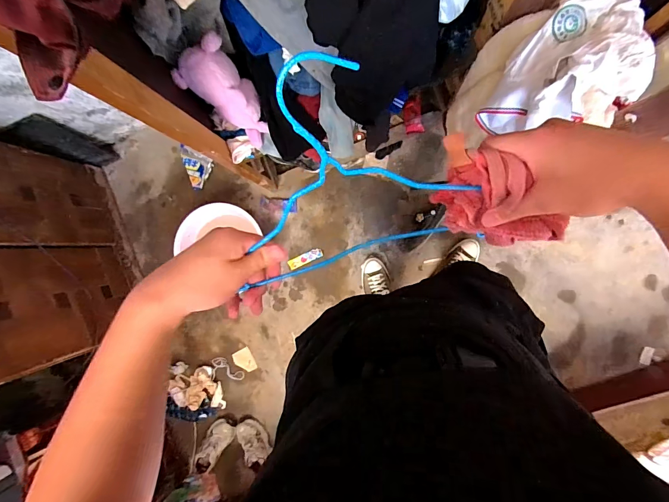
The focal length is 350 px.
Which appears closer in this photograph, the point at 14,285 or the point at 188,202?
the point at 14,285

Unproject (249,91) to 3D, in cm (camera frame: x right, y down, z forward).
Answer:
(-21.0, -39.5, 87.8)

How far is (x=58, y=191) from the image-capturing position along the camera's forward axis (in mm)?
1275

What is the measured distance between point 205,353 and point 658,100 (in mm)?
1545

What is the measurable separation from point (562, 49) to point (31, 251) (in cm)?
144.8

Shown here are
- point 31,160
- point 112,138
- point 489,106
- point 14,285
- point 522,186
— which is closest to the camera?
point 522,186

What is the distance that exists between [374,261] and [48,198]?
1.179m

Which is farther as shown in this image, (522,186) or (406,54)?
(406,54)

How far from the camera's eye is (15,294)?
3.447 feet

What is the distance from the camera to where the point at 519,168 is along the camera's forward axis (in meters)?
0.315

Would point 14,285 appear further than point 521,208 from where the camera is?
Yes

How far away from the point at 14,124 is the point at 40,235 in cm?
36.8

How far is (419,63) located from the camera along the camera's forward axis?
794 millimetres

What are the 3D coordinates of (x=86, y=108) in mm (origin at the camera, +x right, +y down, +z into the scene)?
(-887, -510, 1266)

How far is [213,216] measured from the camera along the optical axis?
136.4 centimetres

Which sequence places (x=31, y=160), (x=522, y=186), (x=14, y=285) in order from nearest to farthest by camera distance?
1. (x=522, y=186)
2. (x=14, y=285)
3. (x=31, y=160)

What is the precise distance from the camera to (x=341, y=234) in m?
1.448

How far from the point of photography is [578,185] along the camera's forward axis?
28.7 centimetres

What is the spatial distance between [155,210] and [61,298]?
48.5 cm

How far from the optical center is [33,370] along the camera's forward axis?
1.122 metres

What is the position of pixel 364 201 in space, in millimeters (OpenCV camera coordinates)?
(120, -196, 1416)

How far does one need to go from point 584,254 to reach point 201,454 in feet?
5.496

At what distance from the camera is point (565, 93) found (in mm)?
598
